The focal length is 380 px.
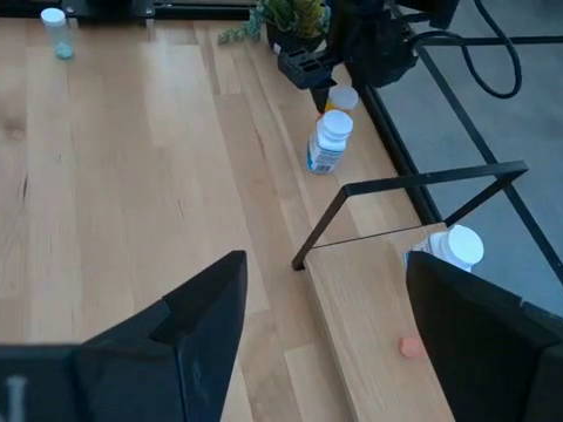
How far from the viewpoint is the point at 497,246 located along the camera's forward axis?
1.587 meters

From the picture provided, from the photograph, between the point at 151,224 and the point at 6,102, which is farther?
the point at 6,102

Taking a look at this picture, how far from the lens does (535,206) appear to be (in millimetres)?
1750

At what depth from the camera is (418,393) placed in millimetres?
373

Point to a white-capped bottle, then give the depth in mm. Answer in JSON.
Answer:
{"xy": [454, 249], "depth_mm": 363}

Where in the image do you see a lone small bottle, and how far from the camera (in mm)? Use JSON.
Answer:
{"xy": [54, 27], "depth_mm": 480}

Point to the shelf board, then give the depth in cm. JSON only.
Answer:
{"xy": [364, 317], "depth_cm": 39.9}

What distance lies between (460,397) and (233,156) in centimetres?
46.1

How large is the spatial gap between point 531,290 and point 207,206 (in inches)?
61.76

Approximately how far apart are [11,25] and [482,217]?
171.0 centimetres

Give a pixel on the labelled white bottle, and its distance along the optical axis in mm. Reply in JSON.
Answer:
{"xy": [330, 140], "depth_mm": 473}

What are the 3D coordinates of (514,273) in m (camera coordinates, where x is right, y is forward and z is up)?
(0.961, 1.539, -0.259)

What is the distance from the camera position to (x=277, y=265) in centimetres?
45.3

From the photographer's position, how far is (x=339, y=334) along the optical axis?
384 mm

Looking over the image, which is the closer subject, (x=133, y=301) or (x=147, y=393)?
(x=147, y=393)

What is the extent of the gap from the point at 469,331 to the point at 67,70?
59.4 centimetres

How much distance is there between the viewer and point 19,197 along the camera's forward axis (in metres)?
0.421

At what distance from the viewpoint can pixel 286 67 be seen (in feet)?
1.440

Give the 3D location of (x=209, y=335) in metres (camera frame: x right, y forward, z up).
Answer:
(-0.015, 0.078, -0.026)

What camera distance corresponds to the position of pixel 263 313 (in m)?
0.422

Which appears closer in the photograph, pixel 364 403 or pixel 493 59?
pixel 364 403
